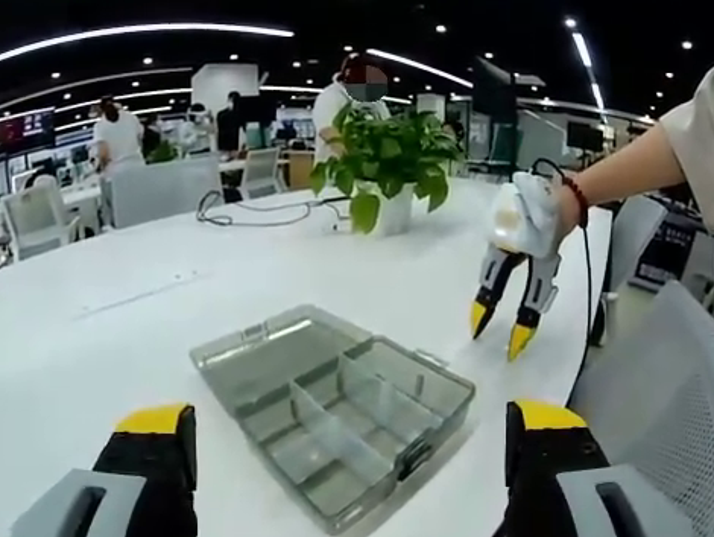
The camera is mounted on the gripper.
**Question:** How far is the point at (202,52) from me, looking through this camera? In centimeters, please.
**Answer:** 407.6

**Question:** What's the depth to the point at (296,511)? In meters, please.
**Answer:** 0.175

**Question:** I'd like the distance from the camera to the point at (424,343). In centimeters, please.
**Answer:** 36.8

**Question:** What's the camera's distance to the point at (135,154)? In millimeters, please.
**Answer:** 1760

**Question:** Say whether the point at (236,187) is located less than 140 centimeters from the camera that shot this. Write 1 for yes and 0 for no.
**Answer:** 0

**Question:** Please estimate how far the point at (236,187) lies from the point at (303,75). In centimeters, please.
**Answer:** 357.5

